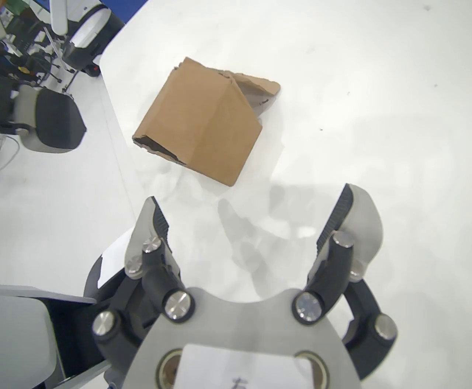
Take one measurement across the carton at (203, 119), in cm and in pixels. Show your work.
Actual size ≈ 8.8 cm
Endpoints: (182, 165), (226, 70)
Size in pixels = √((226 − 182)² + (165 − 70)²) = 105 px
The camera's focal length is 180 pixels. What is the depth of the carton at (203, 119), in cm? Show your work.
Distance from the camera = focal length × actual size / size in pixels = 180 × 8.8 / 105 = 15.1 cm
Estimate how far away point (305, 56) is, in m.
0.21
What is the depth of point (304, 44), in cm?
21.4
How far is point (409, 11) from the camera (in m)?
0.18
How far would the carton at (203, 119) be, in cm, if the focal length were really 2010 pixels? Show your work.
Distance from the camera = focal length × actual size / size in pixels = 2010 × 8.8 / 105 = 168.5 cm
